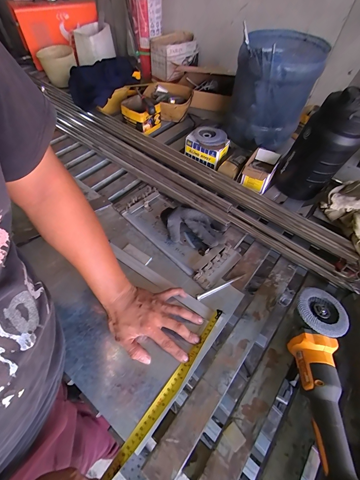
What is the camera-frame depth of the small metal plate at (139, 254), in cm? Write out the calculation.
Opposite edges: (124, 246), (149, 262)
Actual span parallel to the image plane ≈ 7.3 cm
Span in the image = √((149 − 124)² + (262 − 246)²) = 30 px
Focal length ≈ 230 px
Depth = focal length × actual span ÷ span in the image = 230 × 7.3 ÷ 30 = 56.0 cm
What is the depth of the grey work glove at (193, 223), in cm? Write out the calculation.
Opposite edges: (164, 224), (222, 232)
Actual span parallel to the image plane ≈ 15.1 cm
Span in the image = √((222 − 164)² + (232 − 224)²) = 59 px
Depth = focal length × actual span ÷ span in the image = 230 × 15.1 ÷ 59 = 58.9 cm
